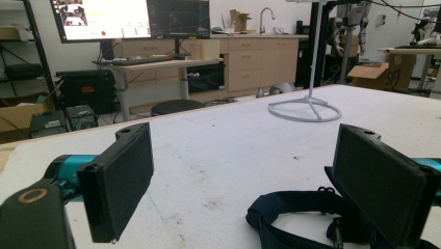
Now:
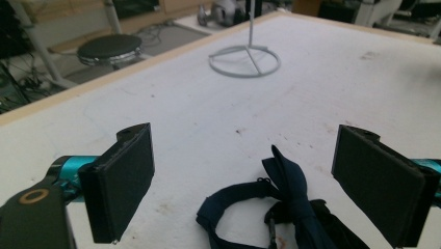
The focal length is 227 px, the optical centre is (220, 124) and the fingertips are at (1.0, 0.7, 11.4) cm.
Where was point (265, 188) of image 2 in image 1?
[329, 199]
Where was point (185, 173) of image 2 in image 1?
[238, 181]
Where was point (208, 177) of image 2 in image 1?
[262, 188]
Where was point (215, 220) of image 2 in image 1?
[269, 219]
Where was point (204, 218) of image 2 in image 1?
[256, 212]
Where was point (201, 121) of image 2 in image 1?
[257, 147]
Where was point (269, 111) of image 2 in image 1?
[330, 147]
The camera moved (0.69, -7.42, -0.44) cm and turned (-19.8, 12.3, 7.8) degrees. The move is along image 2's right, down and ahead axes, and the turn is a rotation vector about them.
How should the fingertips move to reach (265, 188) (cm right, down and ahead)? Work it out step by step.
Same point in image 1: (329, 199)
Lens distortion: small
Without the rotation = (329, 199) rotated by (19.8, -12.3, -7.8) degrees = (274, 105)
Disparity in y = 105 - 188 = -83 px
Pixels from centre = 105 - 124 = -19 px
Depth = (focal length * move down - pixels from centre * move ahead) / disparity = (227 * (-7.42) - (-19) * (-0.44)) / (-83) = (-1684.34 - 8.36) / (-83) = -1692.7 / (-83) = 20.4 cm
Right of the camera = (x - centre x) * depth / focal length = (265 - 220) * 20.4 / 227 = 4.0 cm
Down from the camera = (y - centre y) * depth / focal length = (188 - 124) * 20.4 / 227 = 5.8 cm
Offset = (right, down, depth) - fingertips = (4.0, 5.8, 20.4) - (1.0, 0.7, 11.4) = (3.0, 5.1, 9.0) cm
Between the fingers? no
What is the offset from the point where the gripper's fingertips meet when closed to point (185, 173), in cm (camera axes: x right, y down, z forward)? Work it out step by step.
Same point in image 1: (238, 181)
Lens distortion: small
Without the rotation = (238, 181) rotated by (19.8, -12.3, -7.8) degrees = (191, 102)
Disparity in y = 102 - 173 = -71 px
Pixels from centre = 102 - 124 = -22 px
Depth = (focal length * move down - pixels from centre * move ahead) / disparity = (227 * (-7.42) - (-22) * (-0.44)) / (-71) = (-1684.34 - 9.68) / (-71) = -1694.02 / (-71) = 23.9 cm
Right of the camera = (x - centre x) * depth / focal length = (185 - 220) * 23.9 / 227 = -3.7 cm
Down from the camera = (y - centre y) * depth / focal length = (173 - 124) * 23.9 / 227 = 5.2 cm
Offset = (right, down, depth) - fingertips = (-3.7, 5.2, 23.9) - (1.0, 0.7, 11.4) = (-4.7, 4.5, 12.5) cm
Between the fingers? no
